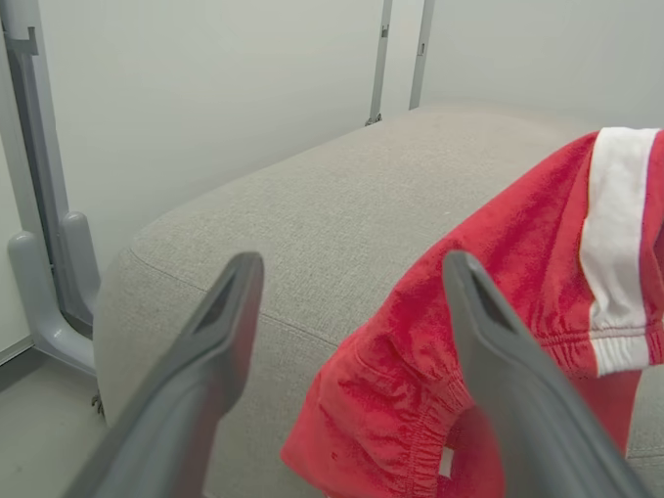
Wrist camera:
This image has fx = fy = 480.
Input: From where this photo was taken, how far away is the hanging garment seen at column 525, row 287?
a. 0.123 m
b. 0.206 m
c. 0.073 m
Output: b. 0.206 m
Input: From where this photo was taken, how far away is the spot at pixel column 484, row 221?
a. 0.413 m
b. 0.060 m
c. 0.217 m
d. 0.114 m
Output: c. 0.217 m
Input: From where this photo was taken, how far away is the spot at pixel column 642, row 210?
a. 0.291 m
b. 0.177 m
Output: b. 0.177 m
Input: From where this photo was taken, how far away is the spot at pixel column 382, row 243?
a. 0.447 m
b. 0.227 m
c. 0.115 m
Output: a. 0.447 m
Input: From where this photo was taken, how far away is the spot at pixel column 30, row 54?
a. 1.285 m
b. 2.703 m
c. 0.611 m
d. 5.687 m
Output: c. 0.611 m
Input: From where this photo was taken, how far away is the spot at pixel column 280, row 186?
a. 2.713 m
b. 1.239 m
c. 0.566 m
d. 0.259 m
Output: c. 0.566 m
